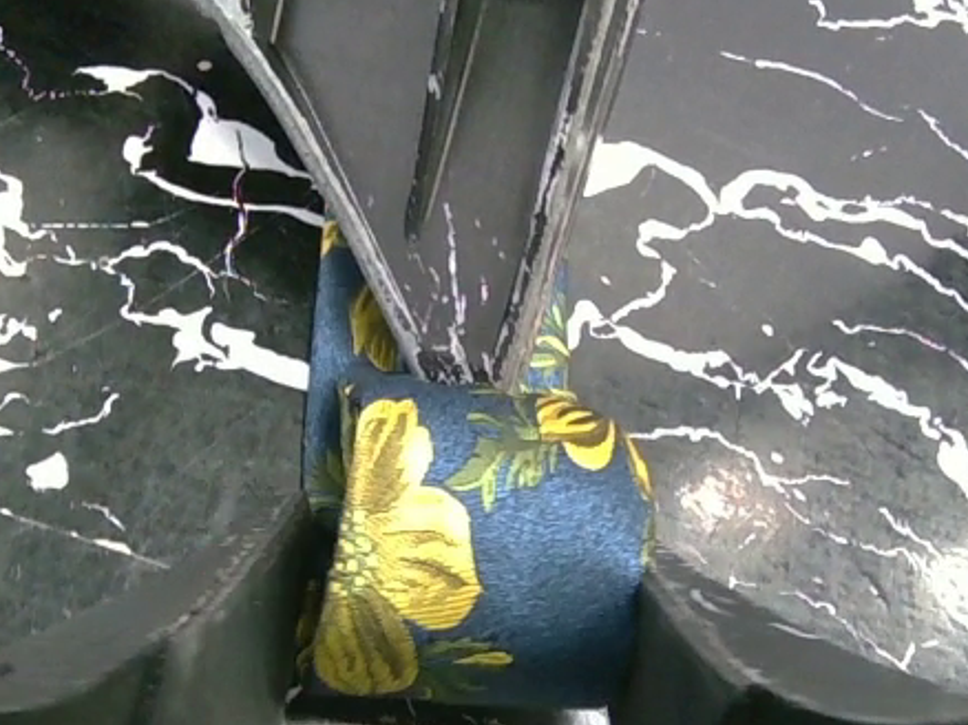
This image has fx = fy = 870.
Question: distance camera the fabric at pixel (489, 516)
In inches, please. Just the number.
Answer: 4.5

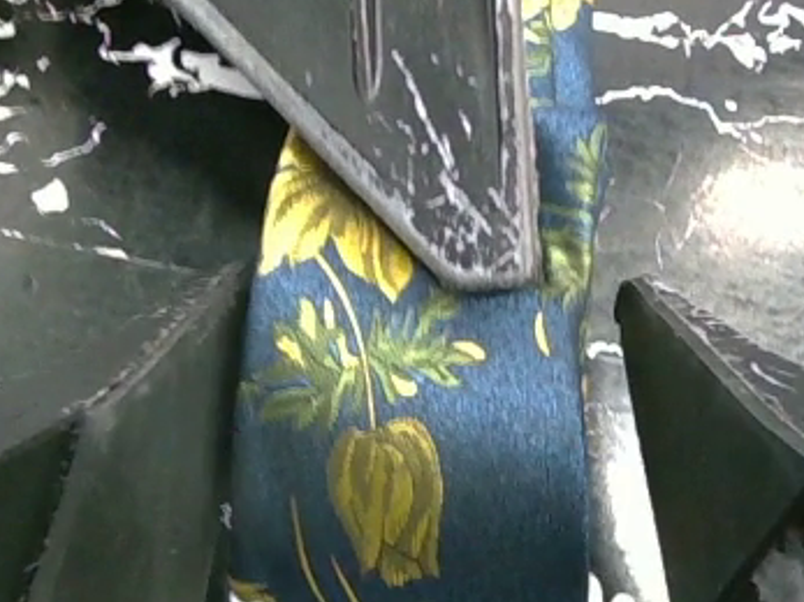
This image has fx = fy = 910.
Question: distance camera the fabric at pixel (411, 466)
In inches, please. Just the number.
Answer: 4.5

